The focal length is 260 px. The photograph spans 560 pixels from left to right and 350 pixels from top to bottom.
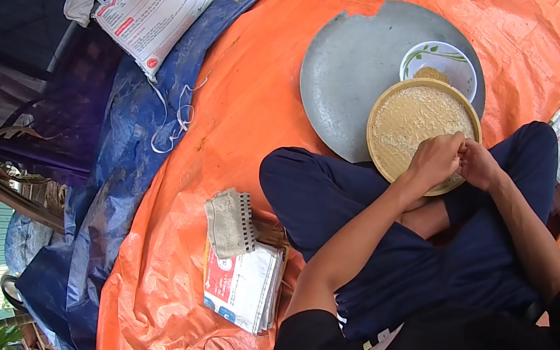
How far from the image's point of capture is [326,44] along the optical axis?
0.664 meters

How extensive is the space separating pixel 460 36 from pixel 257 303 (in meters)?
0.894

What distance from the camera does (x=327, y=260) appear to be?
1.268ft

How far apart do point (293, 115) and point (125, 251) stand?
0.814 meters

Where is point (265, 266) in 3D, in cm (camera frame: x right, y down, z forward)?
(-4.2, 22.5, 62.8)

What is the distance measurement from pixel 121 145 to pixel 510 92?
136.6 cm

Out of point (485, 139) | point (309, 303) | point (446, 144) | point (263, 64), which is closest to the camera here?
point (309, 303)

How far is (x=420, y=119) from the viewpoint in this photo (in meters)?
0.533

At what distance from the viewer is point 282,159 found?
1.742ft

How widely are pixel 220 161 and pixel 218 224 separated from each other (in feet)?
0.619

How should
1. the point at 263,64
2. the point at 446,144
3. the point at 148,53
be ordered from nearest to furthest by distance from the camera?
the point at 446,144
the point at 263,64
the point at 148,53

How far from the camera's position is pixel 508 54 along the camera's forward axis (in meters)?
0.476

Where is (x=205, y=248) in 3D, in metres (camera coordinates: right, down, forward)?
(-0.230, 0.220, 0.754)

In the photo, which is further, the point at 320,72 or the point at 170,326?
the point at 170,326

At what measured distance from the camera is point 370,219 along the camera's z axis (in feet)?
1.299

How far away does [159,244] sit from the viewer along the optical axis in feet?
2.747

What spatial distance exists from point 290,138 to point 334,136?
4.96 inches

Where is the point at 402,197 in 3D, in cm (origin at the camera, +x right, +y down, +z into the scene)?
(19.6, 3.7, 39.2)

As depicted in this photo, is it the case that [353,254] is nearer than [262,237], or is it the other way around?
[353,254]

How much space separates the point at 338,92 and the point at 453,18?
1.406 feet

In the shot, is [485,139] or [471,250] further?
[485,139]

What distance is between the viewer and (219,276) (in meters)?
0.698

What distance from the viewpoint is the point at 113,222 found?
0.876 metres
